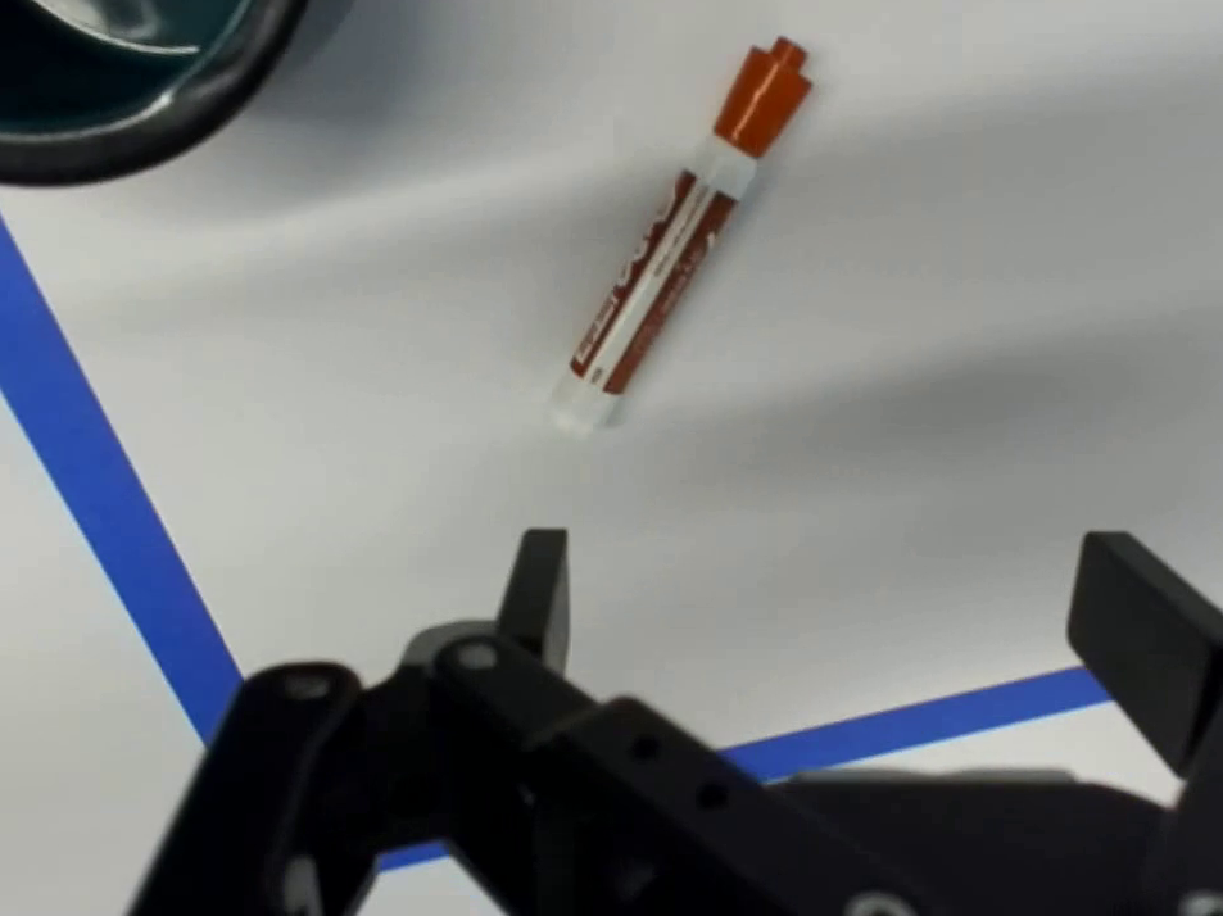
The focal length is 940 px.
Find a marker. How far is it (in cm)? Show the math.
Pixel: (675, 249)
Edge pixels: (570, 430), (796, 44)
Size in the image = √((796 - 570)² + (430 - 44)²) = 447 px
Real size ≈ 12.6 cm
Distance = focal length × real size / size in the image = 940 × 12.6 / 447 = 26.5 cm
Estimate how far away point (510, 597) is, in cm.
13.1
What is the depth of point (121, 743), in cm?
32.8
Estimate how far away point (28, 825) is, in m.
0.34
